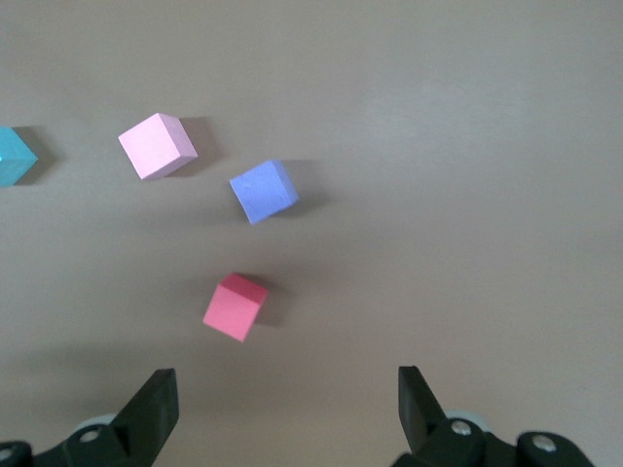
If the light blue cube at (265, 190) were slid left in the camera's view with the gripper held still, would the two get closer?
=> no
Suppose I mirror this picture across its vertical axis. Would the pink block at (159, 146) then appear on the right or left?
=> right
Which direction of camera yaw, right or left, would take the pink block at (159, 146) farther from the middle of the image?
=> right
